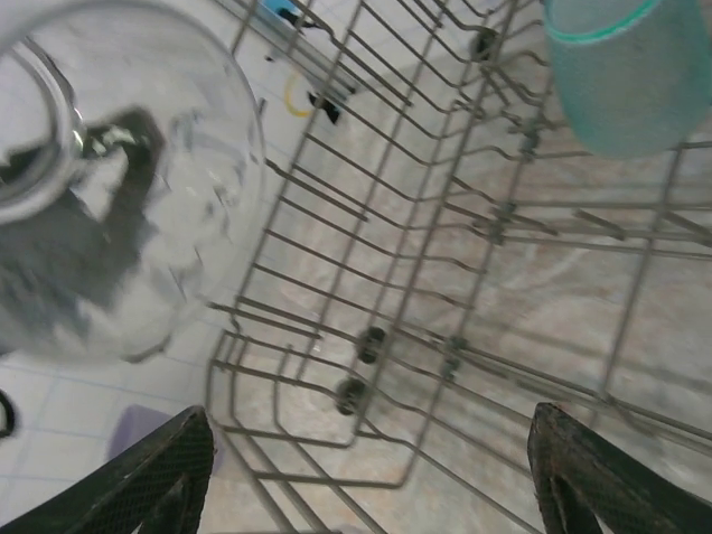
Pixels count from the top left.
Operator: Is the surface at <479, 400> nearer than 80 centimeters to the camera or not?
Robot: yes
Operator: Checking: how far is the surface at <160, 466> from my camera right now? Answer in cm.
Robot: 7.3 centimeters, roughly.
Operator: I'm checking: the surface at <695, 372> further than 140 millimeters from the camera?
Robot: yes
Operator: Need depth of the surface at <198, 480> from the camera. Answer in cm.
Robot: Estimated at 8.8 centimeters.
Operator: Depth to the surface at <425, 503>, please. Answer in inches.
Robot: Roughly 13.1 inches.
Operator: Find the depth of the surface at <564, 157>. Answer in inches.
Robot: Maybe 13.1 inches.
